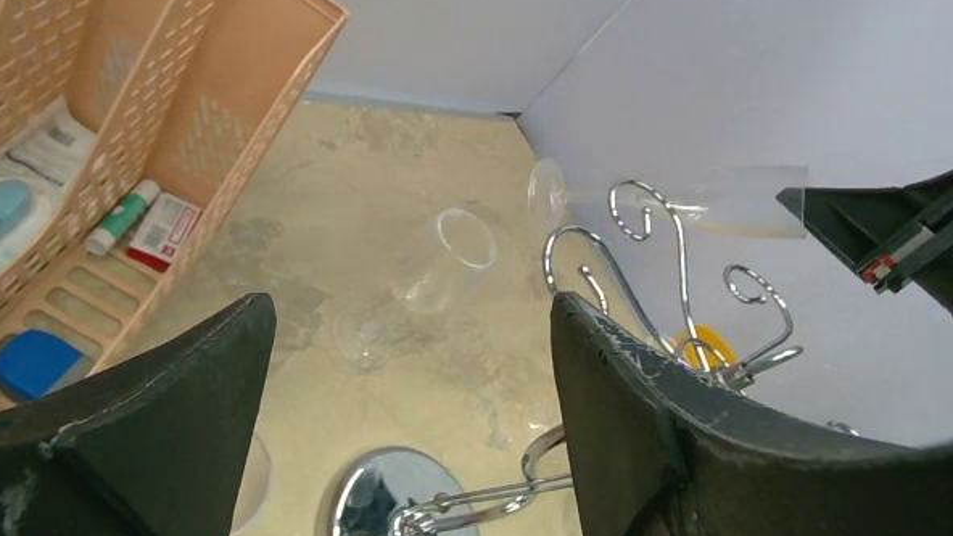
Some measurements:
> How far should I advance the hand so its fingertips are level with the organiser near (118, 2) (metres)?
About 0.338 m.
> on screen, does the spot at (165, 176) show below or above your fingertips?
In the image, the spot at (165, 176) is above the fingertips.
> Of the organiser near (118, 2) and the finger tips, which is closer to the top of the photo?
The organiser near (118, 2) is nearer the top of the photo than the finger tips.
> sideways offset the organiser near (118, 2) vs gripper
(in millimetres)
Best guess: 232 mm to the left.
